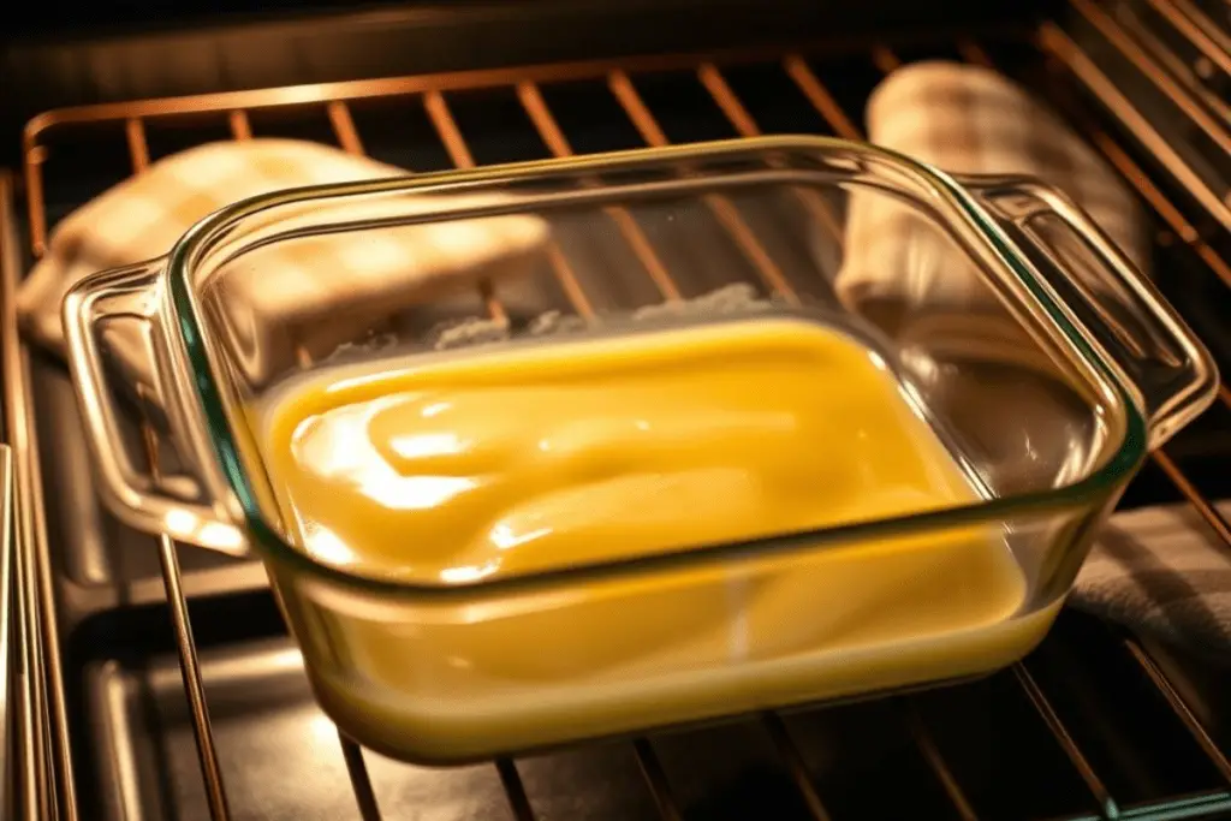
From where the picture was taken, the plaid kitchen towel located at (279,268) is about 59.6 cm away.
